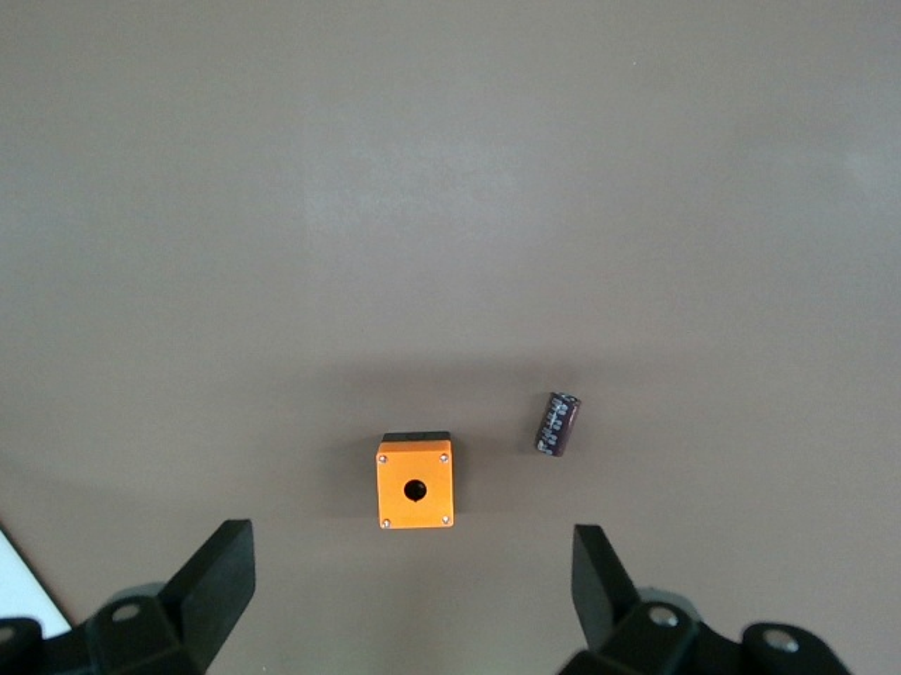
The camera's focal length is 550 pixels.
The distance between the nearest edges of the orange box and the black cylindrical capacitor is 9.0cm.
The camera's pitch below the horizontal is 82°.
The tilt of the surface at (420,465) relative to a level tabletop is 3°.
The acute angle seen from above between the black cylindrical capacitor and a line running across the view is 73°.
